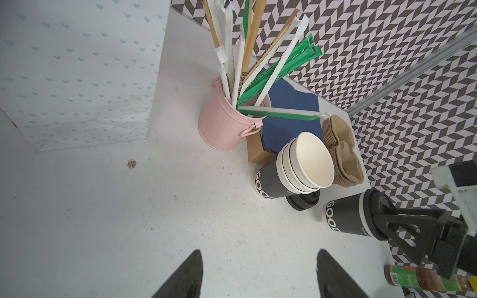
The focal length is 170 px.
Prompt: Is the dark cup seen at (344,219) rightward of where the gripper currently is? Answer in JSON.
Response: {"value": true}

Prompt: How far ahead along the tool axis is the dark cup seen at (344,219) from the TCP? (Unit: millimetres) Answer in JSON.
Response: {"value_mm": 191}

